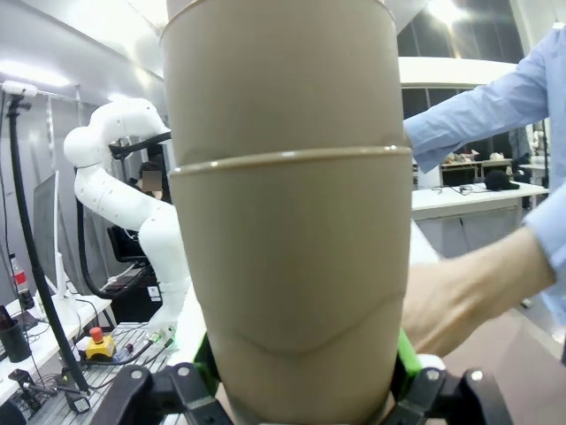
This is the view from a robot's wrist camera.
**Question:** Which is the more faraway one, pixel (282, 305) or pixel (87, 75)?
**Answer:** pixel (87, 75)

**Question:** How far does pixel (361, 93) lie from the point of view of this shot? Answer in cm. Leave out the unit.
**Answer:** 6.1

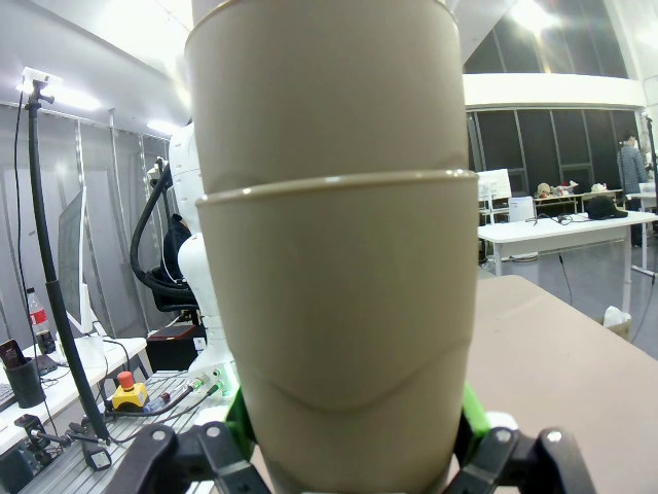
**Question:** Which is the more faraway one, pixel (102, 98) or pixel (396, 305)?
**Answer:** pixel (102, 98)

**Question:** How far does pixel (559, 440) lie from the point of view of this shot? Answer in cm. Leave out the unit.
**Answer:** 7.5

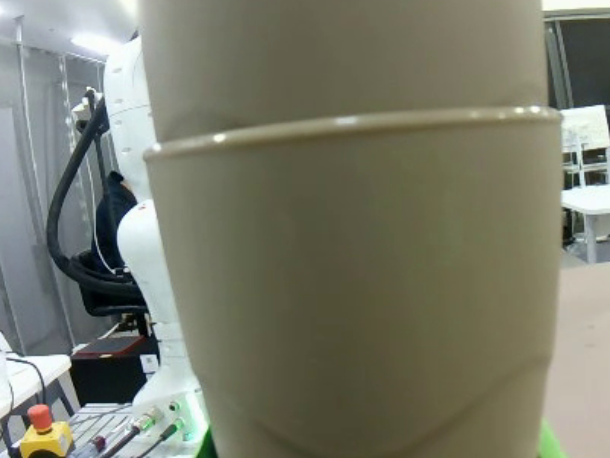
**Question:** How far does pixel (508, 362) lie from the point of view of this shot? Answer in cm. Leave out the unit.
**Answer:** 7.6

